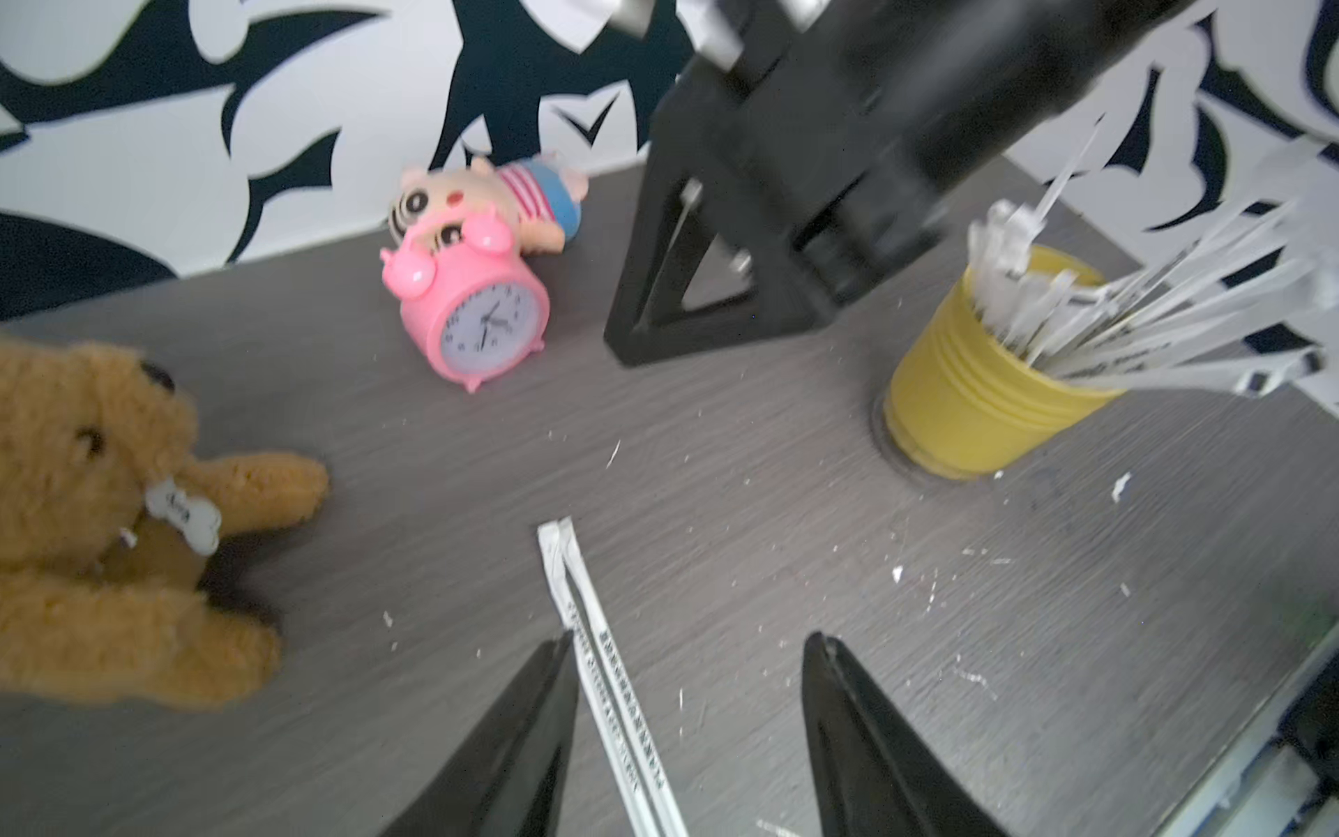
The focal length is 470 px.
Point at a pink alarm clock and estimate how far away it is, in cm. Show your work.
Pixel: (471, 294)
Opposite edges: (406, 329), (523, 262)
Apparent size = sqrt((523 - 406)^2 + (329 - 262)^2) = 135 px
True size ≈ 9.7 cm
Distance = focal length * true size / apparent size = 470 * 9.7 / 135 = 33.8 cm
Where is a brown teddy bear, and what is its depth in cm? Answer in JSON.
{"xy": [132, 640], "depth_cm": 19.2}
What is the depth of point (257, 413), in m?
0.38
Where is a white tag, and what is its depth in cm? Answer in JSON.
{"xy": [169, 503], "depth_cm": 24.5}
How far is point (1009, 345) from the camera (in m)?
0.28
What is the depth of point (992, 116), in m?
0.10
